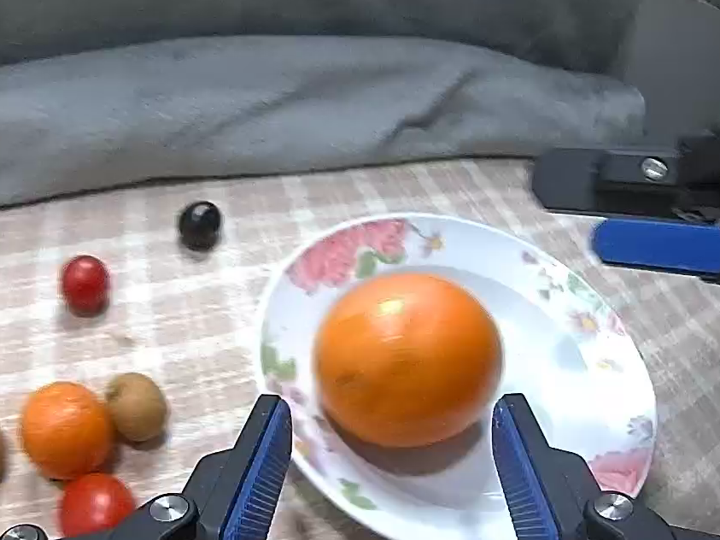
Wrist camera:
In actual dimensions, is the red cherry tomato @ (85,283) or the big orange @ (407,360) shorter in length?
red cherry tomato
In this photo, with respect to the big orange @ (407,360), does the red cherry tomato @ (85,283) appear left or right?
left
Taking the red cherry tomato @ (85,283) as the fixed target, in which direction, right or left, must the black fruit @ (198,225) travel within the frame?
left
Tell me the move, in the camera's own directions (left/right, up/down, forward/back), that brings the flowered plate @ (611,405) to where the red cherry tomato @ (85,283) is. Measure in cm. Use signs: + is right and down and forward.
[-23.8, -5.6, -1.4]
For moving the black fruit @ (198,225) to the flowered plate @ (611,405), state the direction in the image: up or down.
down
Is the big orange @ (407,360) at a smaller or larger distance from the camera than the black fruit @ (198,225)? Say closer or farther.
closer
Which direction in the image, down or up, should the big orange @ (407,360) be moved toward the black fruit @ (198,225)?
up
